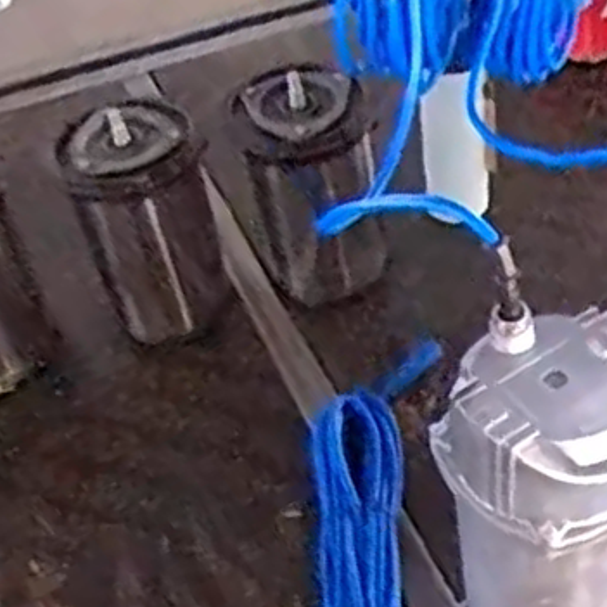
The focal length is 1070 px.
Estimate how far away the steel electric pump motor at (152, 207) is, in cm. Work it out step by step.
Edge pixels: (108, 104), (198, 334)
Physical size: about 23.4 cm
Size in pixels = sqrt((198 - 108)^2 + (334 - 104)^2) = 247 px
Depth = focal length * physical size / size in pixels = 1070 * 23.4 / 247 = 101.4 cm
